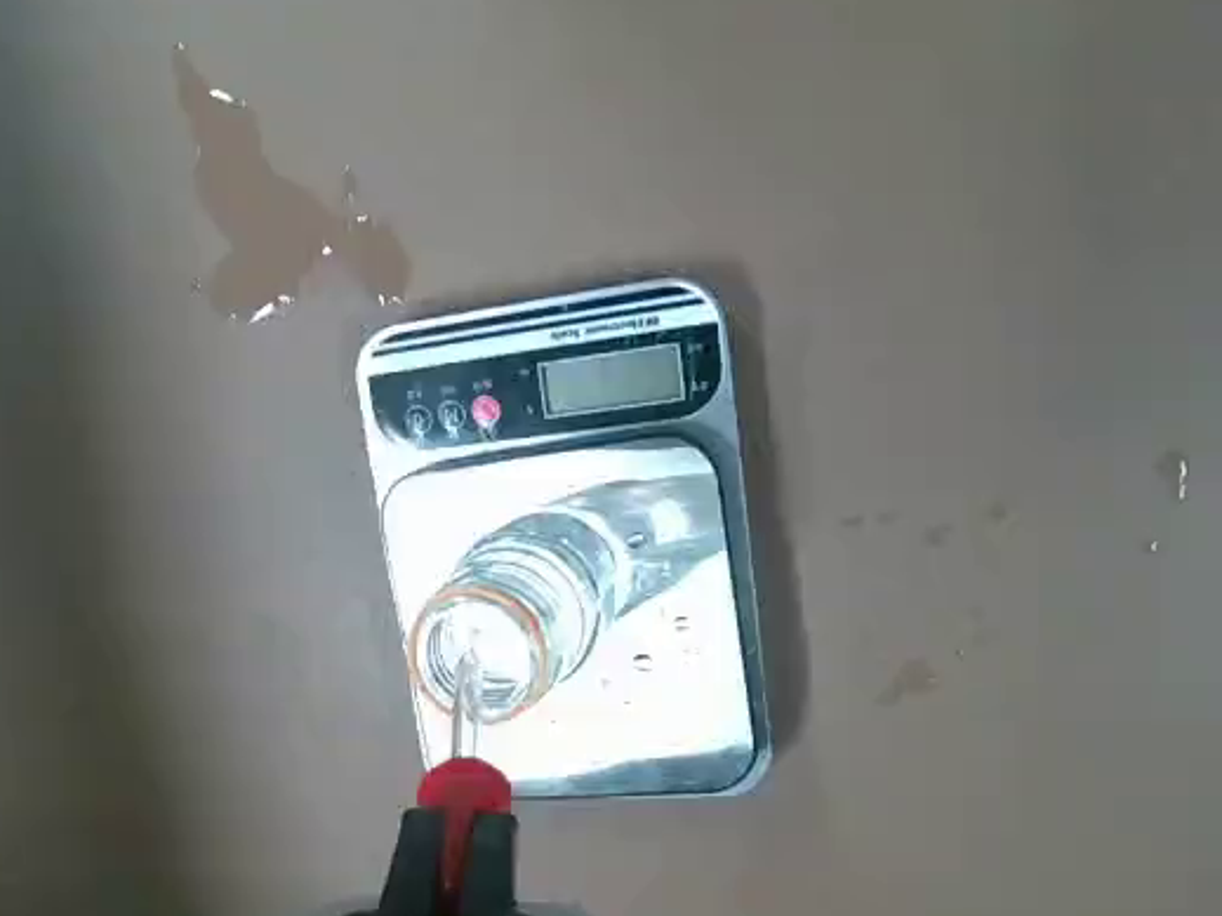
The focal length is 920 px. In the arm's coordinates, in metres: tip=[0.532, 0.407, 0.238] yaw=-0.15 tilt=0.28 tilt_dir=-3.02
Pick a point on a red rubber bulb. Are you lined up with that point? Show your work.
Red rubber bulb: at (467, 787)
Where the gripper would land: (637, 582)
Error right in the image: about -0.001 m
Error up in the image: about 0.009 m, ignoring height (the point only appears below the landing spot because of the viewpoint)
Image right, in the arm's axes = (cos(yaw), sin(yaw)) = (cos(-0.15), sin(-0.15)) = (0.989, -0.149)
Image up, in the arm's axes = (-sin(yaw), cos(yaw)) = (0.149, 0.989)
Move = error right * image right + error up * image up = -0.001 * (0.989, -0.149) + 0.009 * (0.149, 0.989) = (0.000, 0.009) m
Target = tip + move = (0.532, 0.407) + (0.000, 0.009) = (0.532, 0.416) m
Length of the move = sqrt(0.000^2 + 0.009^2) = 0.009 m
Lined up (within 0.02 m)? 0.009 < 0.02, so yes
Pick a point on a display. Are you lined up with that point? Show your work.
Display: at (611, 385)
Where the gripper would land: (637, 582)
Error right in the image: about -0.013 m
Error up in the image: about 0.073 m
Image right, in the arm's axes = (cos(yaw), sin(yaw)) = (cos(-0.15), sin(-0.15)) = (0.989, -0.149)
Image up, in the arm's axes = (-sin(yaw), cos(yaw)) = (0.149, 0.989)
Move = error right * image right + error up * image up = -0.013 * (0.989, -0.149) + 0.073 * (0.149, 0.989) = (-0.002, 0.074) m
Target = tip + move = (0.532, 0.407) + (-0.002, 0.074) = (0.530, 0.481) m
Length of the move = sqrt((-0.002)^2 + 0.074^2) = 0.074 m
Lined up (within 0.02 m)? 0.074 >= 0.02, so no
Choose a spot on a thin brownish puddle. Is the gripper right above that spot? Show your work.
Thin brownish puddle: at (279, 215)
Where the gripper would land: (637, 582)
Error right in the image: about -0.159 m
Error up in the image: about 0.145 m
Image right, in the arm's axes = (cos(yaw), sin(yaw)) = (cos(-0.15), sin(-0.15)) = (0.989, -0.149)
Image up, in the arm's axes = (-sin(yaw), cos(yaw)) = (0.149, 0.989)
Move = error right * image right + error up * image up = -0.159 * (0.989, -0.149) + 0.145 * (0.149, 0.989) = (-0.136, 0.167) m
Target = tip + move = (0.532, 0.407) + (-0.136, 0.167) = (0.396, 0.574) m
Length of the move = sqrt((-0.136)^2 + 0.167^2) = 0.215 m
Lined up (within 0.02 m)? 0.215 >= 0.02, so no
